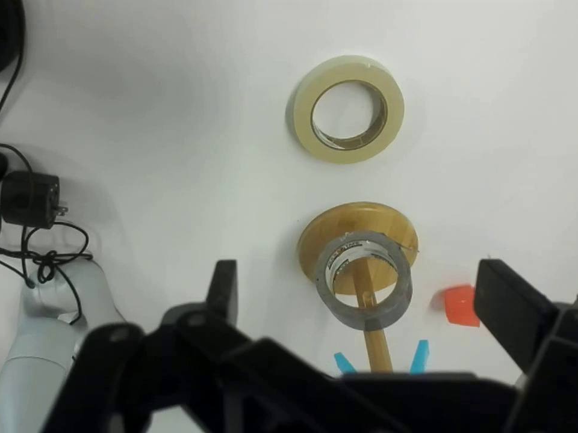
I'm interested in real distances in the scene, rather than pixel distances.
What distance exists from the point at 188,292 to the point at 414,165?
0.379 m

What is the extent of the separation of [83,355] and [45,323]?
0.527 metres

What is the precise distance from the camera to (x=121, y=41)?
44.5 centimetres

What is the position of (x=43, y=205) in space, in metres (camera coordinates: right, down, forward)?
(-0.291, -0.013, 0.510)

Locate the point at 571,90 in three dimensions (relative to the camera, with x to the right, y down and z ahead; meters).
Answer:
(0.307, -0.137, 0.496)

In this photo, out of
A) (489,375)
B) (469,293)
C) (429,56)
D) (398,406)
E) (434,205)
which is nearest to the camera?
(398,406)

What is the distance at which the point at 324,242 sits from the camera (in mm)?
597

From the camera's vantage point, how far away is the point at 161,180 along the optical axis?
54.7 cm

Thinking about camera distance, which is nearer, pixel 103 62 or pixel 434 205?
pixel 103 62

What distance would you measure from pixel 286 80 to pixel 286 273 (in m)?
0.291

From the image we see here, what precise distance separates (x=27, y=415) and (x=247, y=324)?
0.336 meters

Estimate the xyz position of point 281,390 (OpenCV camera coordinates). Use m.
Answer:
(-0.001, 0.033, 0.083)

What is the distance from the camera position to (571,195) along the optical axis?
0.581 meters

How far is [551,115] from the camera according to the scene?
0.512 metres

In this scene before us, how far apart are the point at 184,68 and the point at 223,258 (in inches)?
10.87

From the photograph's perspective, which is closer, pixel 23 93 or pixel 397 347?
pixel 23 93

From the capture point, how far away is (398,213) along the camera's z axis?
1.912 feet

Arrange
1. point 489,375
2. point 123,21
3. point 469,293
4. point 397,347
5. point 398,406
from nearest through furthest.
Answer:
point 398,406 < point 123,21 < point 469,293 < point 397,347 < point 489,375

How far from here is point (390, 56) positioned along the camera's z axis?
1.523 feet

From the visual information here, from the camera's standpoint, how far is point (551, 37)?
461 millimetres

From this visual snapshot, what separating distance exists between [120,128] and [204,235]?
7.11 inches

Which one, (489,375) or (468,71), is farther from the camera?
(489,375)

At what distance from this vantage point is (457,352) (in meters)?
0.775
